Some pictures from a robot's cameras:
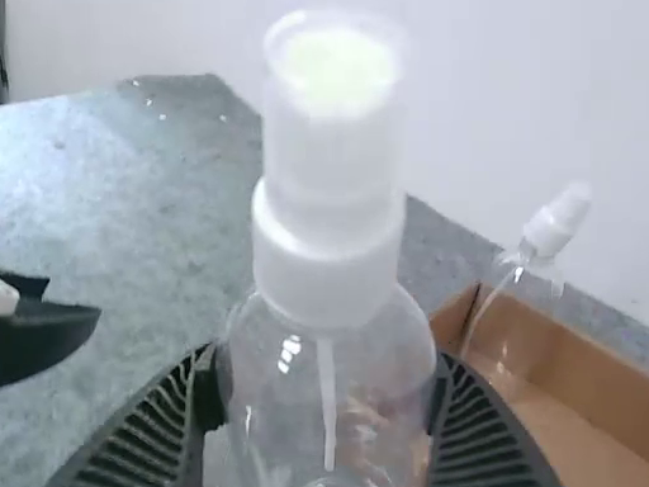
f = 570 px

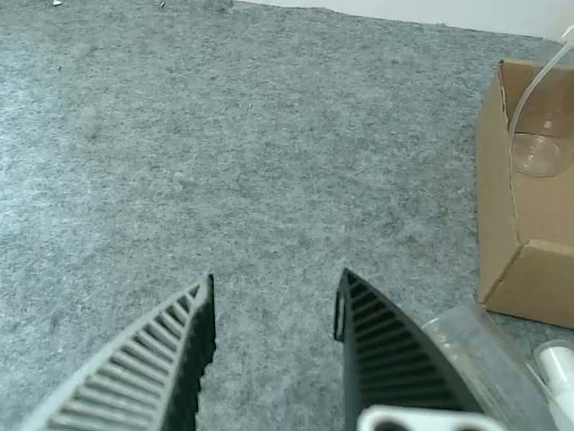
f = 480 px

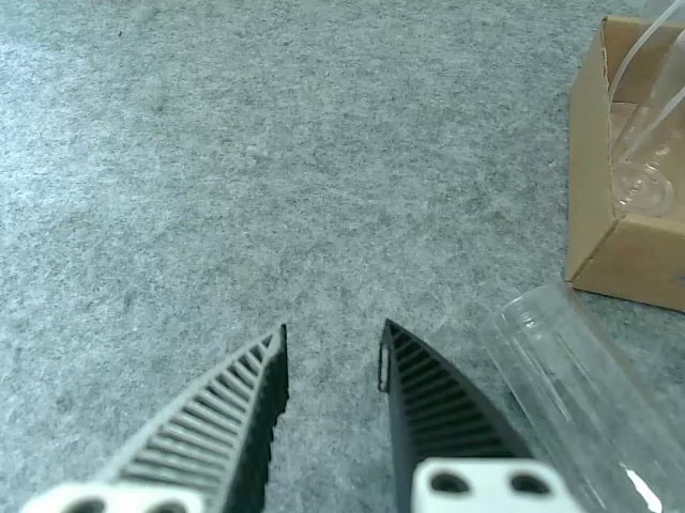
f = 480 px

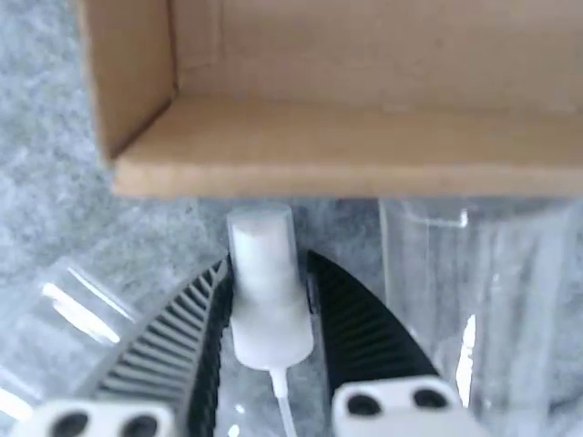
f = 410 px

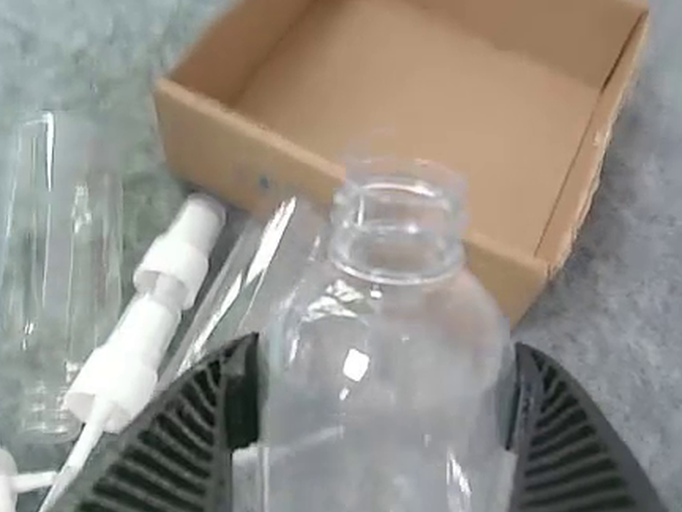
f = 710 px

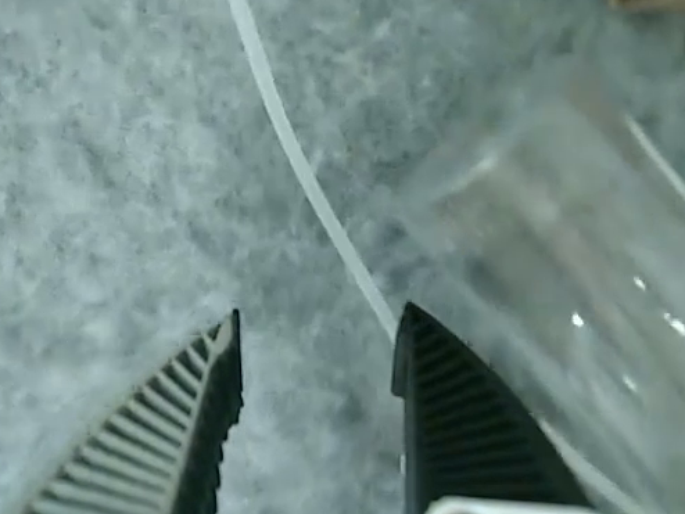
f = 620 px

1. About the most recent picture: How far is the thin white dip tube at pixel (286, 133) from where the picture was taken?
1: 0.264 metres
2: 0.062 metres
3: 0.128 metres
3
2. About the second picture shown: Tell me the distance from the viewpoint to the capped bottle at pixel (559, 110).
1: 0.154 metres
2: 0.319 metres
2
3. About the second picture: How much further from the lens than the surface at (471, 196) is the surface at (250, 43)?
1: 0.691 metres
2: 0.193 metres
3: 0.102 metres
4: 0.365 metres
3
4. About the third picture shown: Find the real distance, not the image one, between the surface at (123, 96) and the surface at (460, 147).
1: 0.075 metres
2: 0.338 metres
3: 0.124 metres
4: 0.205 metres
4
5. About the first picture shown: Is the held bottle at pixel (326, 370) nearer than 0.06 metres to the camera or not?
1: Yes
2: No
2
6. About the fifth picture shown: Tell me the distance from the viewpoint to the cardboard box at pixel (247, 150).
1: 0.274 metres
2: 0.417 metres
1
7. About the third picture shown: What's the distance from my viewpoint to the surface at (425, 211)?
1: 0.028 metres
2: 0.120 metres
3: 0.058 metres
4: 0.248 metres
4
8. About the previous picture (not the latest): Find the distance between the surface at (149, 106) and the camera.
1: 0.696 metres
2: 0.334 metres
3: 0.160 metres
2
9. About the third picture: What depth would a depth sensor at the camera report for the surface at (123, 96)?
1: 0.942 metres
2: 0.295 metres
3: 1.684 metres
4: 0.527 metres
2
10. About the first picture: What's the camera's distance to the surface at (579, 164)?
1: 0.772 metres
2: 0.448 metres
2
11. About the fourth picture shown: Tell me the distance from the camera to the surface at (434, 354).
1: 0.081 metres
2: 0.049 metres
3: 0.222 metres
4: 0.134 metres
4
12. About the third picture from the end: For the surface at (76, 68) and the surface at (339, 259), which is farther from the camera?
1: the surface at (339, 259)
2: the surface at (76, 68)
1
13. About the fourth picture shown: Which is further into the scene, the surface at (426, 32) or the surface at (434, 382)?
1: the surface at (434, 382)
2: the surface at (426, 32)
2
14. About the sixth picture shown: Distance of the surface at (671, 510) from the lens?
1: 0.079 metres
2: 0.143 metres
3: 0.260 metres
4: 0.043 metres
2
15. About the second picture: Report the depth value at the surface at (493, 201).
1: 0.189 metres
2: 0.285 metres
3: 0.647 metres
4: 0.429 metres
2
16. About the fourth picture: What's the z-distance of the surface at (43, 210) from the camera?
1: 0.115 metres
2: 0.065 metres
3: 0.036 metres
1
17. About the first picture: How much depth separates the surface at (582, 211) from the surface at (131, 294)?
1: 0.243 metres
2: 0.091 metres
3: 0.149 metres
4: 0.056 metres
2
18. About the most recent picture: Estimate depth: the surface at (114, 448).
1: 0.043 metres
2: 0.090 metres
2
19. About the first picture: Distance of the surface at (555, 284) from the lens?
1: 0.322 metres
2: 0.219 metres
1
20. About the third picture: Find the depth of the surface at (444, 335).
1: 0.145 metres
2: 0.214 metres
2
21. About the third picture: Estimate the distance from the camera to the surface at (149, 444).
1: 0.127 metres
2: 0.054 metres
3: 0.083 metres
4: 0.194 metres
3
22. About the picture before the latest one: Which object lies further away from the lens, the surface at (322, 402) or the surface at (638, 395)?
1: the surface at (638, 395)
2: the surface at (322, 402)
1
